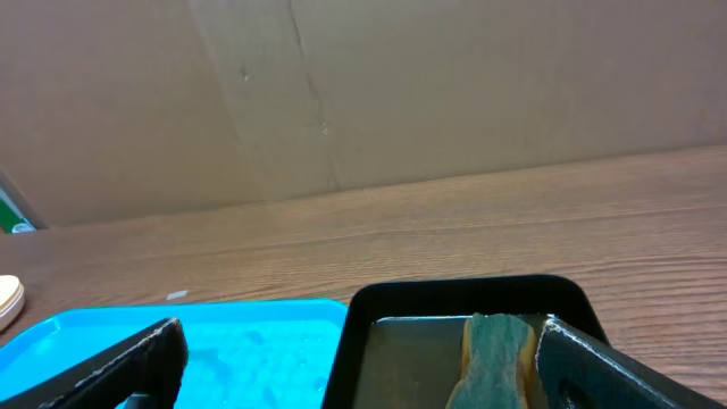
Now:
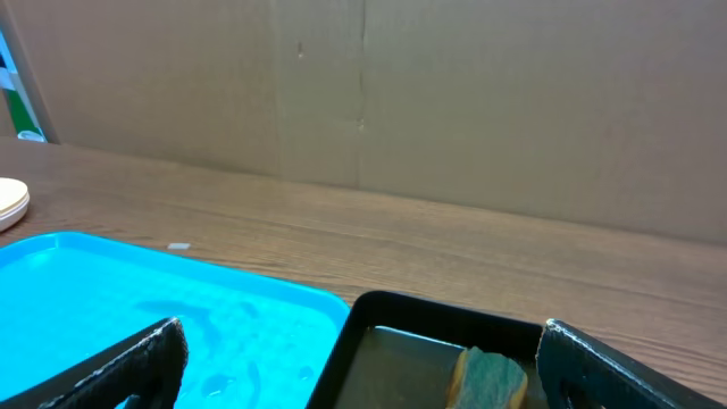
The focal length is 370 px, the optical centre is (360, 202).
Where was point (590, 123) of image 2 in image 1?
[541, 63]
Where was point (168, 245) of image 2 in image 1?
[166, 297]
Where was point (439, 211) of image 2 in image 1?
[422, 190]
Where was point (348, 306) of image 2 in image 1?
[346, 308]
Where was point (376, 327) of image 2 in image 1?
[379, 321]
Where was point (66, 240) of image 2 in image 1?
[66, 320]
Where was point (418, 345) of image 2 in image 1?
[424, 327]
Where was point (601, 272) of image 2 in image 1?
[591, 204]
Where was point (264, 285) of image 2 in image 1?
[264, 310]
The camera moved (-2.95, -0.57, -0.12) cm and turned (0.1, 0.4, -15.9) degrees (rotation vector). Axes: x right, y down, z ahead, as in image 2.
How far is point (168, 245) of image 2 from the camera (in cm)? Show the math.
Match in image 1: (166, 297)
Lens distortion: small
With the camera's turn undone = (166, 297) rotated by (-0.1, -0.4, 15.9) degrees = (144, 241)
Disparity in x = 144 - 168 = -24 px
Pixels from centre = 144 - 360 = -216 px
Depth = (focal length * move right - pixels from centre * move ahead) / disparity = (370 * (-2.95) - (-216) * (-0.12)) / (-24) = (-1091.5 - 25.92) / (-24) = -1117.42 / (-24) = 46.6 cm
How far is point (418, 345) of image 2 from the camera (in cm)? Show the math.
Match in image 1: (424, 327)
Lens distortion: small
With the camera's turn undone = (424, 327) rotated by (-0.1, -0.4, 15.9) degrees = (385, 340)
Disparity in x = 385 - 418 = -33 px
Pixels from centre = 385 - 360 = 25 px
Depth = (focal length * move right - pixels from centre * move ahead) / disparity = (370 * (-2.95) - 25 * (-0.12)) / (-33) = (-1091.5 - (-3)) / (-33) = -1088.5 / (-33) = 33.0 cm
